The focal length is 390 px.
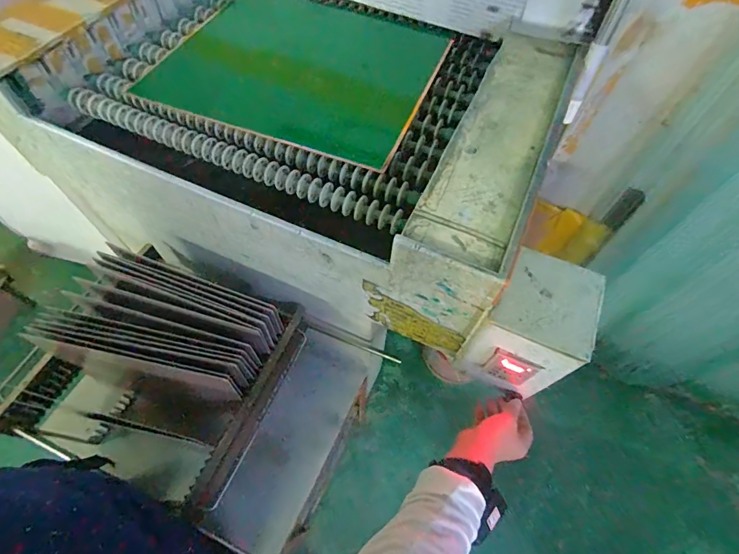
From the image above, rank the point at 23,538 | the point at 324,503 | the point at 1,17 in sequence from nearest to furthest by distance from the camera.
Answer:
the point at 23,538 < the point at 1,17 < the point at 324,503

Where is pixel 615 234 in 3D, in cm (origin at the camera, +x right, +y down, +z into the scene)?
(61.7, -10.6, 98.5)

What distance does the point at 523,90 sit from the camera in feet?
2.088

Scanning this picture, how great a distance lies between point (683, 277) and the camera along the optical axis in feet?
3.373

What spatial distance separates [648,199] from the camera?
891mm

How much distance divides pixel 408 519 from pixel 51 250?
1868mm

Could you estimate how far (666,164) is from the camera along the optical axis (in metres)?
0.822

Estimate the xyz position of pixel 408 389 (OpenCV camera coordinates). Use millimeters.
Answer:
(146, 425, 1487)

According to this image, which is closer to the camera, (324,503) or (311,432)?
(311,432)

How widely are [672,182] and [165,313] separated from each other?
41.63 inches

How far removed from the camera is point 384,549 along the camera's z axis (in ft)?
1.274

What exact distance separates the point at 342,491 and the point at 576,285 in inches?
44.37

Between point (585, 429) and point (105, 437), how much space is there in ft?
5.195

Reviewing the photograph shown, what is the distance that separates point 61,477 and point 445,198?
65.6 centimetres

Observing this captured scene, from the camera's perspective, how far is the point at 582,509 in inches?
46.33

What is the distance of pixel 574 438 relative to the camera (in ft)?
4.966

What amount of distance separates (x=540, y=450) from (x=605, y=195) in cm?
105.7

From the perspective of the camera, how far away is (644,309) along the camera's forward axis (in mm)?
1197

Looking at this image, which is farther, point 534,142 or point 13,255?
point 13,255

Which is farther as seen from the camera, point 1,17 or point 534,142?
point 1,17

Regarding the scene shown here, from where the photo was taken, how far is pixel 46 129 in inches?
26.18

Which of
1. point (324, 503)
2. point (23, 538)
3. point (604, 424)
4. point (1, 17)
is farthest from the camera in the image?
point (604, 424)

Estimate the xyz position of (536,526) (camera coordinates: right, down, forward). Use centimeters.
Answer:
(51.2, 76.4, 120.3)
